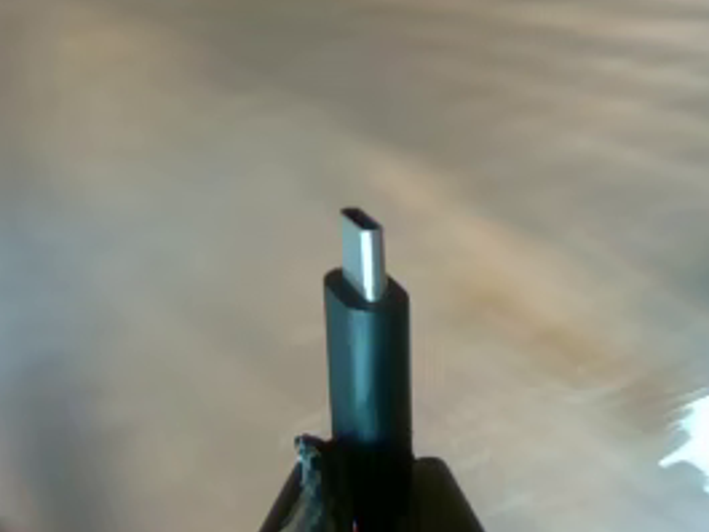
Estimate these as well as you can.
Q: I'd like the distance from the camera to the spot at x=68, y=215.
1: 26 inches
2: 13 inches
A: 2
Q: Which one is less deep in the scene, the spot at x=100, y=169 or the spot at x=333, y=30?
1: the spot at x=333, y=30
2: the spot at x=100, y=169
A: 1
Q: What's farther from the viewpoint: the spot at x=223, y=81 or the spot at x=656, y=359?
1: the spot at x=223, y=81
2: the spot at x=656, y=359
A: 1
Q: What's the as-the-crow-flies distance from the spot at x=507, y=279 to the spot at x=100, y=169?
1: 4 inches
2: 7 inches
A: 2
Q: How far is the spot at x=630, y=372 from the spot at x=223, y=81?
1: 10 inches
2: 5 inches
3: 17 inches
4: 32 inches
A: 2
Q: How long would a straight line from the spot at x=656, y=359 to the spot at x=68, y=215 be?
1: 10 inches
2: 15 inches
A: 1
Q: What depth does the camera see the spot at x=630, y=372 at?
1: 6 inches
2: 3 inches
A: 1
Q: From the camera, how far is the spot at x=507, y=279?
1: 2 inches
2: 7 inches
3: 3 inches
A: 2
